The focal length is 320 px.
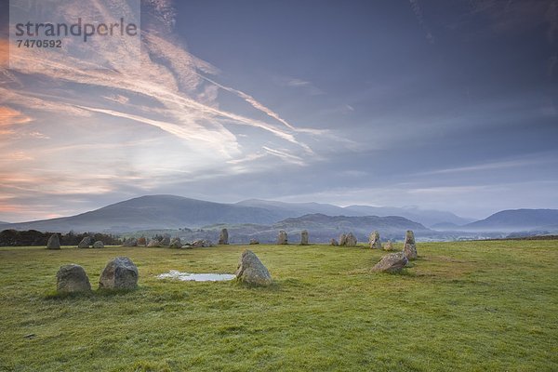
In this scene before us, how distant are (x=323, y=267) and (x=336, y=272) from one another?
2.28 metres

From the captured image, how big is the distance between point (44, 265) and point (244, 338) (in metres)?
25.2

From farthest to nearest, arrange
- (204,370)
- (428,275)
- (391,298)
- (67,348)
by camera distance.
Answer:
(428,275) > (391,298) > (67,348) > (204,370)

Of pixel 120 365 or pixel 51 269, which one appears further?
pixel 51 269

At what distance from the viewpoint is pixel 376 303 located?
16.4m

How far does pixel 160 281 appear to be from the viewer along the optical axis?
21.1 m

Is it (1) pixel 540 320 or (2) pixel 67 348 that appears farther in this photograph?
(1) pixel 540 320

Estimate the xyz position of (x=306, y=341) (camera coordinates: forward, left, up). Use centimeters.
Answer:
(1152, -97, -553)

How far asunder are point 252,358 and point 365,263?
20.9 metres

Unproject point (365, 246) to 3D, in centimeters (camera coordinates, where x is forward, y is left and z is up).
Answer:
(4394, -1166, -825)

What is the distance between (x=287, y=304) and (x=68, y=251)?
36.3 meters

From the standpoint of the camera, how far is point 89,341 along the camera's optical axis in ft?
38.5

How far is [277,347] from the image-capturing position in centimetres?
1109

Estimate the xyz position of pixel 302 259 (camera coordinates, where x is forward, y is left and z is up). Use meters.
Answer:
(32.91, -2.41, -7.50)

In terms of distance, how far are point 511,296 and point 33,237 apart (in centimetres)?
6341

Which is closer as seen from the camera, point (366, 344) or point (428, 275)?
point (366, 344)

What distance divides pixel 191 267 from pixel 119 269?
9.84 metres

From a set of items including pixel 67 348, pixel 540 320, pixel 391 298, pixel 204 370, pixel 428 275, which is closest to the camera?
pixel 204 370

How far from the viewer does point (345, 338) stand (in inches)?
468

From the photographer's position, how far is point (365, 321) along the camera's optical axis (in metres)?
13.7

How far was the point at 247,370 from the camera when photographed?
951 centimetres

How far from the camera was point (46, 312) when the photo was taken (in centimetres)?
1527

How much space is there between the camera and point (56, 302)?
16.5m
